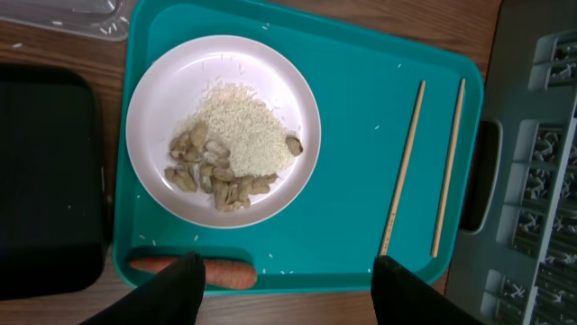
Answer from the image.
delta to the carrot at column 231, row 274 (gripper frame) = left: 6.0 centimeters, down: 16.5 centimeters and forward: 15.0 centimeters
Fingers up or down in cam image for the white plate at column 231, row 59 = up
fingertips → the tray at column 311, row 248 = 26.4 centimeters
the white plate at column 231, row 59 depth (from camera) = 28.6 centimeters
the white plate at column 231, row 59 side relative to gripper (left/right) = left
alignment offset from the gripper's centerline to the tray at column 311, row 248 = right: 2.7 centimeters and down: 17.2 centimeters
